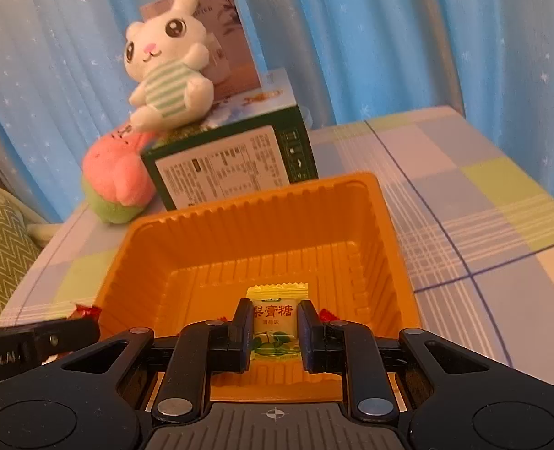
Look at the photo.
Prompt: What's the spatial distance between the point at [143, 127] and the point at [283, 322]? Measure in m. Round it. Return JSON.
Response: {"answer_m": 0.35}

Prompt: What is the true 3D distance from the point at [99, 210] to the point at [457, 257]? Measure in m. Round it. Return JSON.
Response: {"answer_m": 0.51}

Prompt: quick check: the point at [139, 101] or the point at [283, 322] closer to cam? Return JSON.
Response: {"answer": "point at [283, 322]"}

Prompt: In three-dimensional space, how far apart are the point at [339, 131] and the point at [139, 101]? Measure in m. Round it. Return JSON.
Response: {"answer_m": 0.34}

Prompt: Would you say the point at [99, 210] or the point at [501, 231] is farther from the camera? Return JSON.
Response: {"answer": "point at [99, 210]"}

Prompt: what depth is the point at [457, 257] at
Measure in m. Round it. Return JSON.
Response: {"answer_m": 0.30}

Prompt: Of the point at [339, 131] and the point at [143, 127], which lies nearer to the camera? Return JSON.
Response: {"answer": "point at [143, 127]"}

